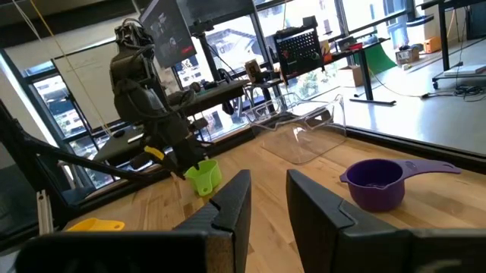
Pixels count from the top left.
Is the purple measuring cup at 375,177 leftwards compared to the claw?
No
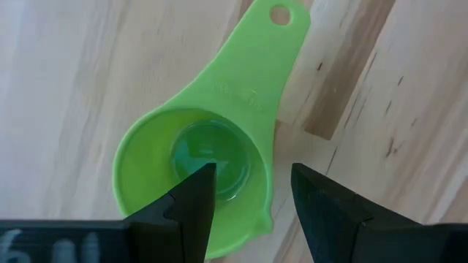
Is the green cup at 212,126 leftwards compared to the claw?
Yes
